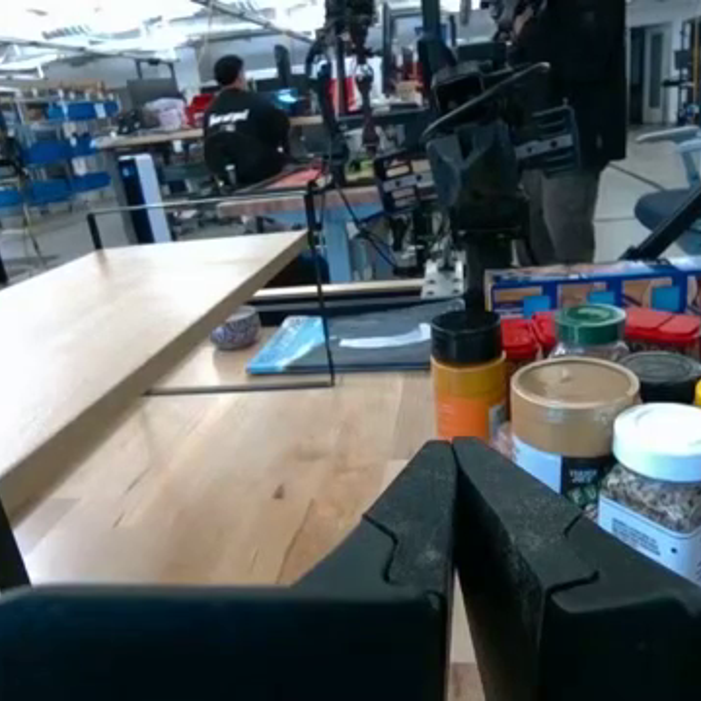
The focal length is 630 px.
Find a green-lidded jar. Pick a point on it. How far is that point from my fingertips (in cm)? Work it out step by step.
Where the fingertips would meet: pixel (453, 465), depth: about 11.0 cm
Green-lidded jar: pixel (589, 324), depth: about 37.5 cm
Ahead = object depth - fingertip depth = 37.5 - 11.0 = 26.5 cm
Right of the fingertips: about 10.5 cm
Down from the fingertips: about -3.8 cm
Straight-line distance = sqrt(ahead^2 + right^2 + down^2) = sqrt(26.5^2 + 10.5^2 + (-3.8)^2) = 28.8 cm
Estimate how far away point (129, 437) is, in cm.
53.9
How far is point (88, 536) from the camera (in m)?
0.41
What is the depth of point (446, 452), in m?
0.10
